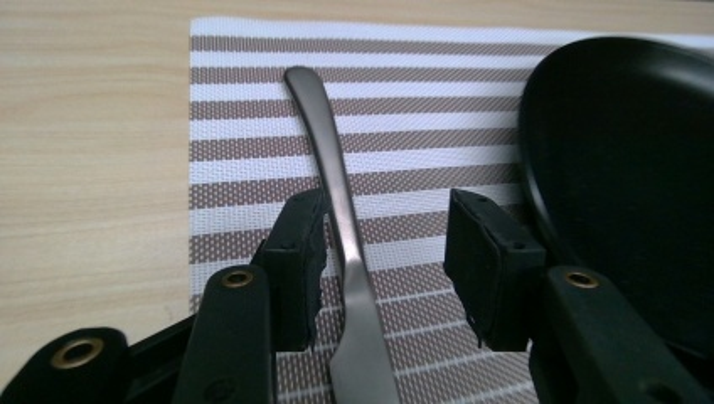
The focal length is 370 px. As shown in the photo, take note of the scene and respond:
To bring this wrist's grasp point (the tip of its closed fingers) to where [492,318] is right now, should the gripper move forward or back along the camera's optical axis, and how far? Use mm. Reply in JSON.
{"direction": "back", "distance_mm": 36}

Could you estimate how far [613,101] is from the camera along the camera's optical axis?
198 millimetres

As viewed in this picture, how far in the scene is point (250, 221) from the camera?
144mm

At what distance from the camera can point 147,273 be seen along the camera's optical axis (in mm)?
129

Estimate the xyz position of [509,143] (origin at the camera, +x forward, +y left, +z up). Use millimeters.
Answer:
(188, -78, 30)

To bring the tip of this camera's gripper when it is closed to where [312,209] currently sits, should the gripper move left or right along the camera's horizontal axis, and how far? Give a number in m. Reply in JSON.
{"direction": "left", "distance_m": 0.021}

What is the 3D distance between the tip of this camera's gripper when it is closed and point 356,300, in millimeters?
38

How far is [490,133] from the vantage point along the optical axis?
0.620ft

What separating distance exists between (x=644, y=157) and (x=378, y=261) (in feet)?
0.501

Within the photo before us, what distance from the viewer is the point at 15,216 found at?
0.131 m

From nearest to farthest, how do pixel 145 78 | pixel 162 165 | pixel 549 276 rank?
pixel 549 276, pixel 162 165, pixel 145 78

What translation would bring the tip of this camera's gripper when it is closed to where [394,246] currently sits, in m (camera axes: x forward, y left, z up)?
(0.036, -0.006, -0.011)

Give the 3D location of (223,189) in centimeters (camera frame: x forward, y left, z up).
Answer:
(14.9, 5.5, 0.5)

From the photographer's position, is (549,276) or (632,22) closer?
(549,276)

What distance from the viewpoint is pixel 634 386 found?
0.047 m

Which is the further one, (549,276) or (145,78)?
(145,78)

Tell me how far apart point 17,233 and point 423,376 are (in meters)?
0.152

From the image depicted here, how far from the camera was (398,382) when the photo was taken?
0.125 meters

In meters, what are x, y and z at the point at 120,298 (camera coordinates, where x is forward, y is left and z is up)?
(0.124, 0.081, -0.033)

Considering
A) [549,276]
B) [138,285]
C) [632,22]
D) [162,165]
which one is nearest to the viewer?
[549,276]

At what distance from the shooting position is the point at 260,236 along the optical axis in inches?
5.58

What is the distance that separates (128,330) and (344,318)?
0.235 feet

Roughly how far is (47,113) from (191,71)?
0.061 m

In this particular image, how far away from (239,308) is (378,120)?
13.5 cm

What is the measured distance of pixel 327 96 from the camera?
0.586ft

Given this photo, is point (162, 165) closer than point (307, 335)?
No
